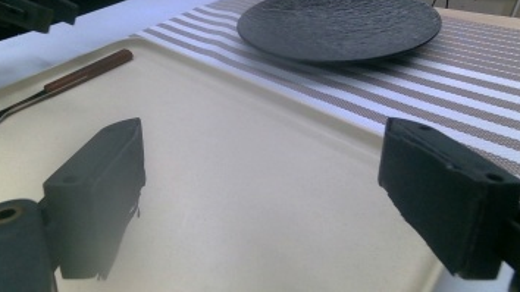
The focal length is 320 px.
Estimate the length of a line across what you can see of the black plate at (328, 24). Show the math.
Physical size ≈ 20.0 cm
Edges: (238, 24), (439, 24)
Apparent size = 439 - 238 = 201 px
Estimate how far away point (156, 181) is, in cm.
20.9
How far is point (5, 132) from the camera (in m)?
0.275
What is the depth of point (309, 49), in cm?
31.8
